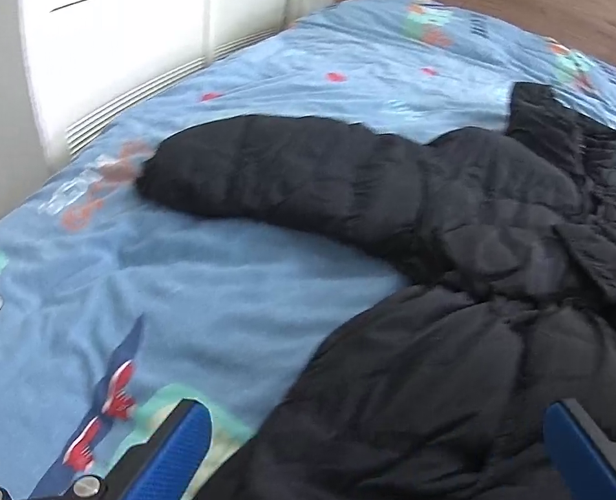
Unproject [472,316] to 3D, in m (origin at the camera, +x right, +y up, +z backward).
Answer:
(0.121, -0.049, -0.273)

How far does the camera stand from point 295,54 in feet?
3.06

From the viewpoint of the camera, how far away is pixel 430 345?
0.821ft

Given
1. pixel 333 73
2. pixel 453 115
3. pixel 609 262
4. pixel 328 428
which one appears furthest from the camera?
pixel 333 73

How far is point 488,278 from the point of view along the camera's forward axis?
30.3 centimetres

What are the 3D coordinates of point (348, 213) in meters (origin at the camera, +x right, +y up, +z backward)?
(0.039, 0.036, -0.387)

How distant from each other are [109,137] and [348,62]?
23.68 inches

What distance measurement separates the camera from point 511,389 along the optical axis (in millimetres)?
225

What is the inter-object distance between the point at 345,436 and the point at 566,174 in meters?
0.50

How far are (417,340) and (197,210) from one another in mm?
278

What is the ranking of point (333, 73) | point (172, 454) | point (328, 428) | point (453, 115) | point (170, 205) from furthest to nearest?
point (333, 73), point (453, 115), point (170, 205), point (328, 428), point (172, 454)

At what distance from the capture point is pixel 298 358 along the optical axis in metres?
0.31

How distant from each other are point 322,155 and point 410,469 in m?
0.34

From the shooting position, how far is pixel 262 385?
0.965 feet

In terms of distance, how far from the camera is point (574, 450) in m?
0.07

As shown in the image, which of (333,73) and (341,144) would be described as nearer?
(341,144)

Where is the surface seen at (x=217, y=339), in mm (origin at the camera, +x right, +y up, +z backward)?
(-78, -73, -324)

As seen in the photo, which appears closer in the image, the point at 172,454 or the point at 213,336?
the point at 172,454

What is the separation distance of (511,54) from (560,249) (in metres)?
1.12

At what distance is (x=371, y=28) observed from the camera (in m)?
1.17

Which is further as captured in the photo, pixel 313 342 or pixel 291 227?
pixel 291 227

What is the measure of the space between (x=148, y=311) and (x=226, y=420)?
133 millimetres

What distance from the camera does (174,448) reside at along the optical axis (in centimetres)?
8.9
